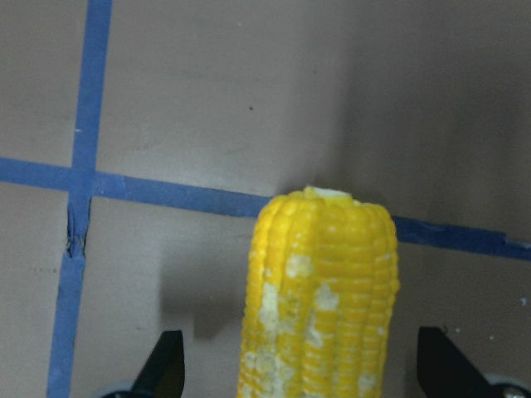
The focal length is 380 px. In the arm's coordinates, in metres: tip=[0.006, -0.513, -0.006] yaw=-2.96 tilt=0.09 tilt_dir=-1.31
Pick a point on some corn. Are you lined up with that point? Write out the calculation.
Corn: pixel (323, 274)
Going straight down, the gripper lands at: (297, 338)
Offset right in the image ≈ 0.006 m
Offset up in the image ≈ 0.038 m
Image right, in the arm's axes = (cos(yaw), sin(yaw)) = (cos(-2.96), sin(-2.96)) = (-0.984, -0.181)
Image up, in the arm's axes = (-sin(yaw), cos(yaw)) = (0.181, -0.984)
Move = offset right × image right + offset up × image up = 0.006 × (-0.984, -0.181) + 0.038 × (0.181, -0.984) = (0.001, -0.038) m
Goal = tip + move = (0.006, -0.513) + (0.001, -0.038) = (0.007, -0.551) m
Distance to move = √(0.001² + (-0.038)²) = 0.038 m
Lined up (within 0.02 m)? 0.038 ≥ 0.02, so no
